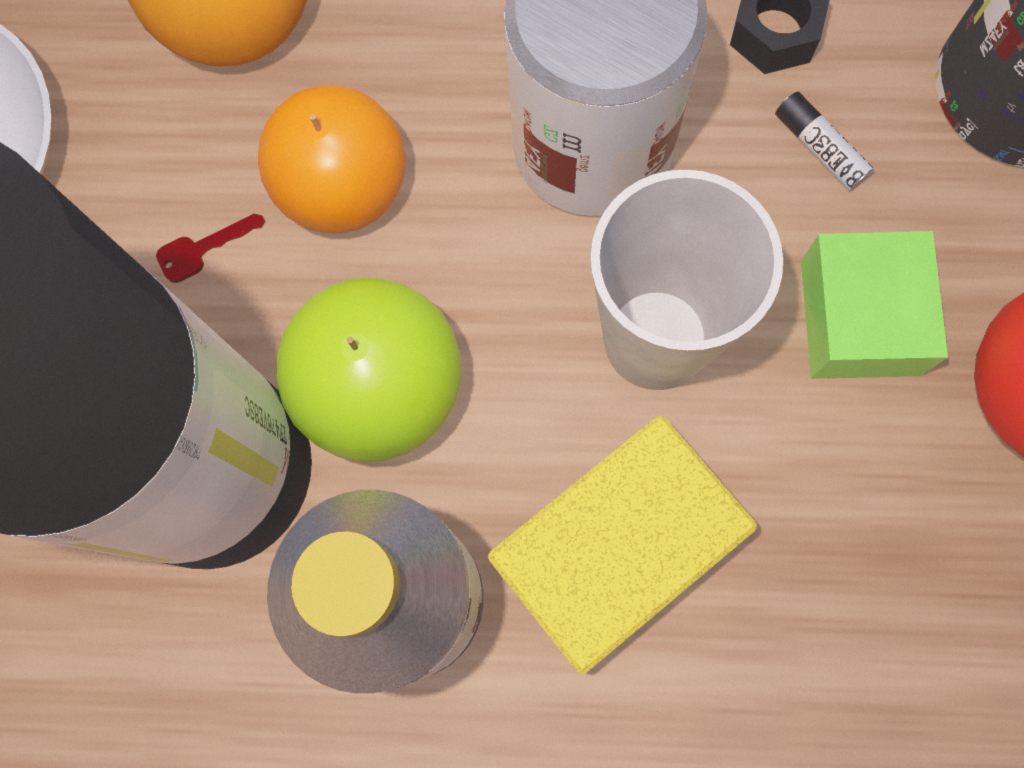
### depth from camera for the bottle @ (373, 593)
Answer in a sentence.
Seen from the camera, the bottle @ (373, 593) lies at a depth of 303 mm.

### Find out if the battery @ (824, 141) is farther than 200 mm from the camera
Yes.

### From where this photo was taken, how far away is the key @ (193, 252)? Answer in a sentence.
Measured from the camera, the key @ (193, 252) is 473 mm away.

